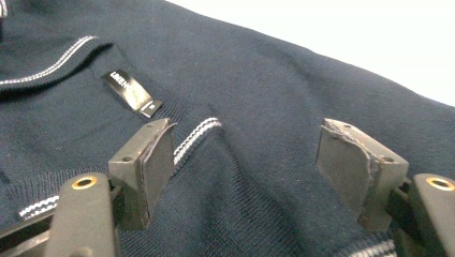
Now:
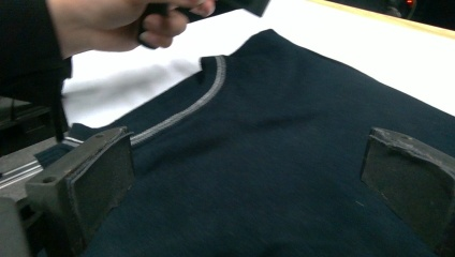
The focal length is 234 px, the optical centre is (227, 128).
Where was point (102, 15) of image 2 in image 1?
out of view
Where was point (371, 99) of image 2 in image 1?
[149, 14]
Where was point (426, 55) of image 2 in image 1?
out of view
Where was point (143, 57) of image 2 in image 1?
out of view
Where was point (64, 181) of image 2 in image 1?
on the gripper
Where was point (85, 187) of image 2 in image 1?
on the gripper
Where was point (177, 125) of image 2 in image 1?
out of view
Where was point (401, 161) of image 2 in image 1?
on the gripper
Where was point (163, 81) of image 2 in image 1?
out of view
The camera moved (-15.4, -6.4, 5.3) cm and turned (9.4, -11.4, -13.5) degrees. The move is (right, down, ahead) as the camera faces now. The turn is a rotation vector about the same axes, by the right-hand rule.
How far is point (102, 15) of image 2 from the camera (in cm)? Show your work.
Match in image 1: out of view, so can't triangulate
Estimated depth: about 19.4 cm
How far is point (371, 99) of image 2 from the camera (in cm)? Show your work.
Match in image 1: (149, 14)
Lens distortion: small
Corrected for the turn = (149, 14) rotated by (-9.4, 11.4, 13.5) degrees = (222, 53)
Disparity in x = 222 - 371 = -149 px
Pixels from centre = 222 - 227 = -5 px
Depth = (focal length * move right - pixels from centre * move ahead) / disparity = (234 * (-15.4) - (-5) * 5.3) / (-149) = (-3603.6 - (-26.5)) / (-149) = -3577.1 / (-149) = 24.0 cm
